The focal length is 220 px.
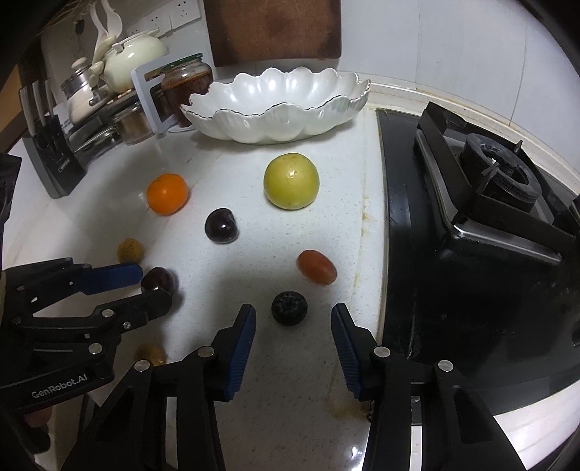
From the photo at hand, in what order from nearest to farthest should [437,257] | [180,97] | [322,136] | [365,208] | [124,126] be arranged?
[437,257], [365,208], [322,136], [180,97], [124,126]

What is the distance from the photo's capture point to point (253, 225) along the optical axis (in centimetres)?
18.9

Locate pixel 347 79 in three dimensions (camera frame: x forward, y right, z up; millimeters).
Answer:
(295, 92, 293)

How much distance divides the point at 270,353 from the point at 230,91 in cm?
42.7

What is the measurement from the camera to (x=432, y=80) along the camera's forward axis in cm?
28.1

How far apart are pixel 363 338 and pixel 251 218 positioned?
14.3 centimetres

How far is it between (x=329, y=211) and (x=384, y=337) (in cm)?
11.4

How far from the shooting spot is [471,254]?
0.480ft

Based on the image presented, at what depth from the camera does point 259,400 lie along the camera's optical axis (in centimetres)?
11.0

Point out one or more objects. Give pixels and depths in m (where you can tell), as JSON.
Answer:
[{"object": "knife block", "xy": [54, 152]}, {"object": "red cherry tomato", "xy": [317, 267], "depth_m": 0.146}, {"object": "blueberry", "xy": [289, 308], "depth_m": 0.130}, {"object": "wooden cutting board", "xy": [275, 28]}, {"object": "black gas stove", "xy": [482, 202], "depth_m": 0.124}]

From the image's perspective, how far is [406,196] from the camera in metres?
0.191

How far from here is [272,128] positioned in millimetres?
216

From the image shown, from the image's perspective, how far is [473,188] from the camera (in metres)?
0.126

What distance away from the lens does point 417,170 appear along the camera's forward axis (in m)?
0.215

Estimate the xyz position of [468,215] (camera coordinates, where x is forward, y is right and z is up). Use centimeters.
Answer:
(13.9, 14.2, 2.7)

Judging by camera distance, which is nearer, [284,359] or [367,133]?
[284,359]

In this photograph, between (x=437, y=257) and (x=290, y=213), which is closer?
(x=437, y=257)

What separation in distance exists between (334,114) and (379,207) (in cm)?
11.7
